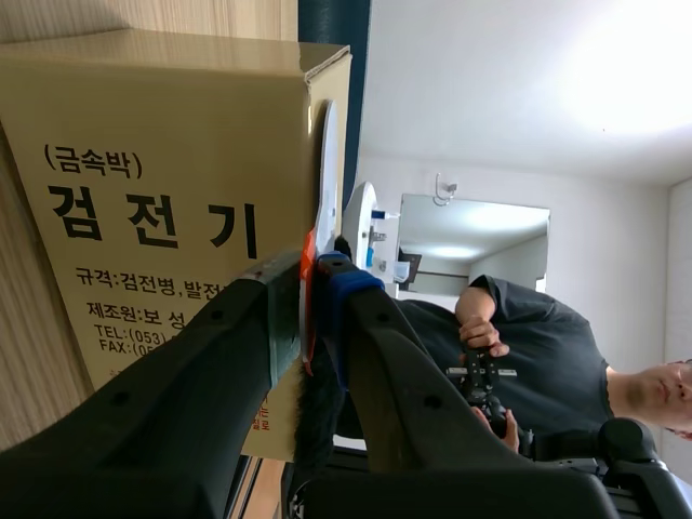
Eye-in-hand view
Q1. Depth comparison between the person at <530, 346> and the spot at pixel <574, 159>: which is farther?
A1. spot at pixel <574, 159>

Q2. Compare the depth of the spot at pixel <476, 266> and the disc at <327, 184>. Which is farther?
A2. spot at pixel <476, 266>

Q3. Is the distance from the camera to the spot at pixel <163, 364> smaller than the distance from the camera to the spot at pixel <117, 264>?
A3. Yes.

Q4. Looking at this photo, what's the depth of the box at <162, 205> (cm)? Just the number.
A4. 13.8

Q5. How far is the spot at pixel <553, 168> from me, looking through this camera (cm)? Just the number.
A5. 251.4

